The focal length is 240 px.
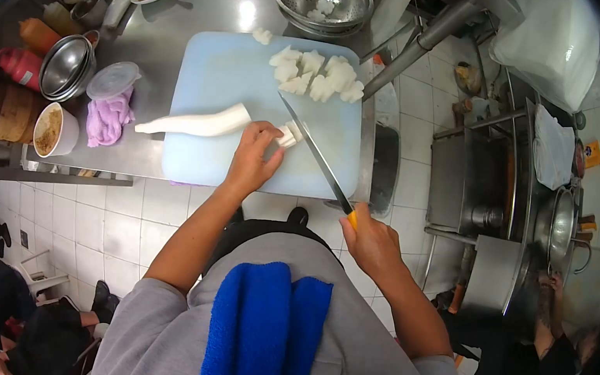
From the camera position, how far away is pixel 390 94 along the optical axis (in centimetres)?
86.6

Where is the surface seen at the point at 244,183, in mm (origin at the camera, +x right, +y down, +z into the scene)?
(-90, -7, 381)

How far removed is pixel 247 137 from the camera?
39.1 centimetres

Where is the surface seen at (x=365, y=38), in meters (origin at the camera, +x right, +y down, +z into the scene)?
(0.179, -0.375, 0.511)

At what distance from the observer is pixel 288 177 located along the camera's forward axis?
45.8cm

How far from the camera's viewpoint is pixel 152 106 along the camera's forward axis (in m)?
0.46

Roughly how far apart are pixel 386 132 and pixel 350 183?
0.62 m

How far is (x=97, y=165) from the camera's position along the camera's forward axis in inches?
16.34

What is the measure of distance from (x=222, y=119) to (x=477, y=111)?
1.90 meters

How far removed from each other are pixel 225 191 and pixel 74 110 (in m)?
0.49

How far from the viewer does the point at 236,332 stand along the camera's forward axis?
0.18 metres

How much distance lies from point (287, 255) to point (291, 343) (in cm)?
17.9

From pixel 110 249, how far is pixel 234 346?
156.9 cm

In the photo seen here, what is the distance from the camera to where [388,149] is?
943 mm

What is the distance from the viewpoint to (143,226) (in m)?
1.20

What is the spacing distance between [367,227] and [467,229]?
1.10m

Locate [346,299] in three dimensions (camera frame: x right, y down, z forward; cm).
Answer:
(6.6, 15.0, 29.3)

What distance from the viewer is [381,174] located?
0.98m
